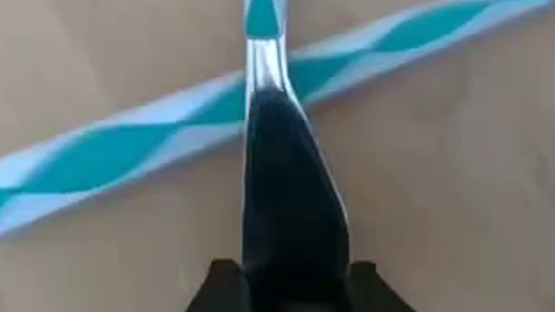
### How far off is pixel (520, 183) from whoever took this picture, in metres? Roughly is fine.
0.12 m

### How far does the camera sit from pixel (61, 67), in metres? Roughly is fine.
0.12 m

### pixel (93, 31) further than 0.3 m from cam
No

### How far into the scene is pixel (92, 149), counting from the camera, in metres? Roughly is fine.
0.12 m

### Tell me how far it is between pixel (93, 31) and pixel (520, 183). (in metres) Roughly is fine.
0.10 m

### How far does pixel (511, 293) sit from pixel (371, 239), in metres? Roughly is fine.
0.03 m

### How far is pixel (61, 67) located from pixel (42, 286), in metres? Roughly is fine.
0.05 m

